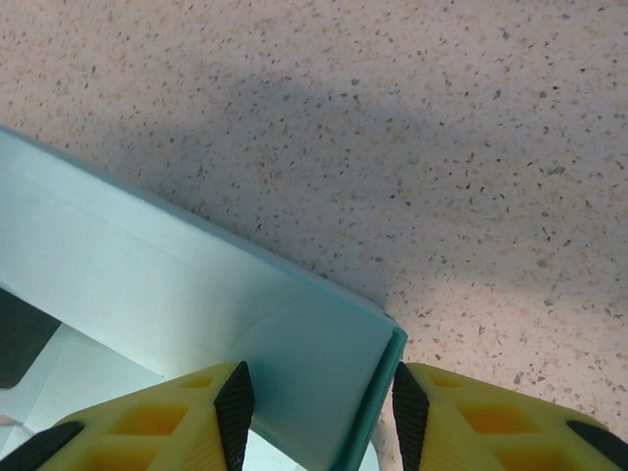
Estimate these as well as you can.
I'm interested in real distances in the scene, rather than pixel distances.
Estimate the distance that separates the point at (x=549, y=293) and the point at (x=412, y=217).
0.069 meters
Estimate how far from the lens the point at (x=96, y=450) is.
0.057 meters
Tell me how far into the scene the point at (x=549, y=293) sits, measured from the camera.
0.171 meters
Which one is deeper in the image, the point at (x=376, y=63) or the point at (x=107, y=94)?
The point at (x=107, y=94)
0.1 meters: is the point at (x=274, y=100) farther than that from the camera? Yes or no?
Yes
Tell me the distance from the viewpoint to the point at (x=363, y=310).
0.093 meters
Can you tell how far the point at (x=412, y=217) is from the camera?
0.189 meters
